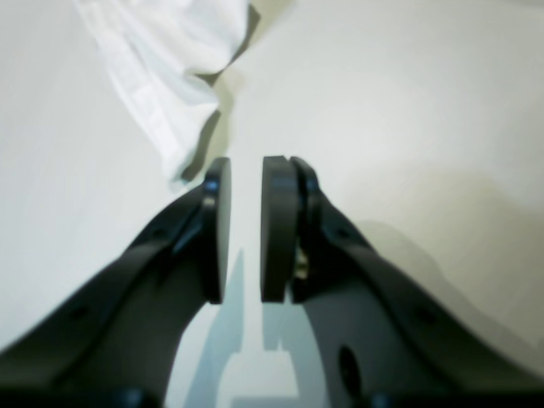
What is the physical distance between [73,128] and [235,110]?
110 mm

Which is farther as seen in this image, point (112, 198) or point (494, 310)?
point (112, 198)

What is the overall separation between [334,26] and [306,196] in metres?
0.13

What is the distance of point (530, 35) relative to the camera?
0.16m

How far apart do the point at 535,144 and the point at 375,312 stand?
5.22 inches

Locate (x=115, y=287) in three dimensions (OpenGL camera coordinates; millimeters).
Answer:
(-31, -17, -66)

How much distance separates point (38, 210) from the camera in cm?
20.5

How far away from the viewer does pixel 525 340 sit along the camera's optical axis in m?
0.14

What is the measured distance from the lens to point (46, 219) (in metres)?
0.20

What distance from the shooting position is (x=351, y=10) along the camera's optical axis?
17.8cm

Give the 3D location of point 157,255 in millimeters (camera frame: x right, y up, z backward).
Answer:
(-26, -12, -75)

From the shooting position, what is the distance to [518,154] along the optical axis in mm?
149

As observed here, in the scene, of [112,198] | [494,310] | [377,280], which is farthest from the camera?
[112,198]

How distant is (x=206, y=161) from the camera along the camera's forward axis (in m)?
0.18

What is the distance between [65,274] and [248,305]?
0.11 metres

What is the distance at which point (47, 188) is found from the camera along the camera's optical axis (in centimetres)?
20.6

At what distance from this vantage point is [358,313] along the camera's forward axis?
73mm

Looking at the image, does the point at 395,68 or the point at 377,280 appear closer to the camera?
the point at 377,280

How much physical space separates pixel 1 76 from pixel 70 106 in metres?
0.07

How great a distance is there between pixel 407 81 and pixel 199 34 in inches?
4.60

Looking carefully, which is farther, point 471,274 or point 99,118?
point 99,118

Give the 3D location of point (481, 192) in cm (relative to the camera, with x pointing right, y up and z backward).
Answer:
(9.1, 0.5, -15.0)

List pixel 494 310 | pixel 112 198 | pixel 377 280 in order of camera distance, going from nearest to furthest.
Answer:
pixel 377 280 < pixel 494 310 < pixel 112 198
